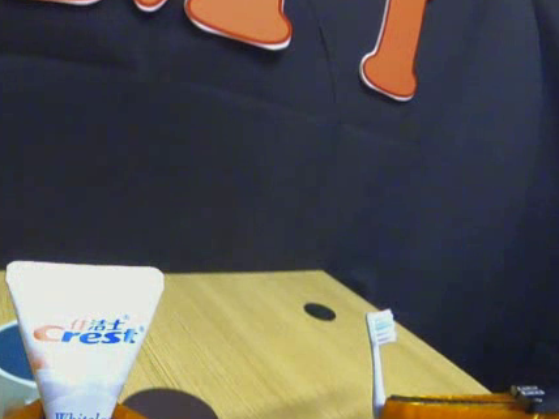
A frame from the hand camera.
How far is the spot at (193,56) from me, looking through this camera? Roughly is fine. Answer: That's 49 centimetres.
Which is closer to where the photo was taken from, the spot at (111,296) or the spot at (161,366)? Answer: The spot at (111,296), I think.
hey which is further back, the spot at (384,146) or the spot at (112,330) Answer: My answer is the spot at (384,146).
